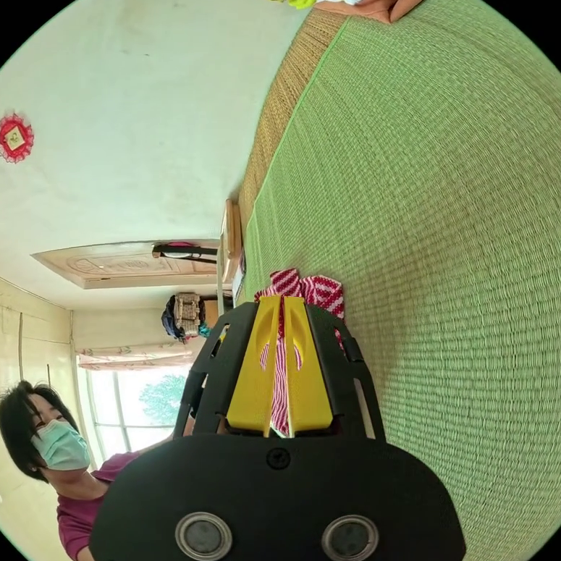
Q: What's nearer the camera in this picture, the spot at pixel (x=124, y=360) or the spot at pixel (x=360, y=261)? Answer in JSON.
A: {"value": "spot at pixel (x=360, y=261)"}
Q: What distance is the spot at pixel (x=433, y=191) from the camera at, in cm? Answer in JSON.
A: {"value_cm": 14.0}
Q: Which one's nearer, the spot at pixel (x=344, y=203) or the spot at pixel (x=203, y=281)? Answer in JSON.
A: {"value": "spot at pixel (x=344, y=203)"}
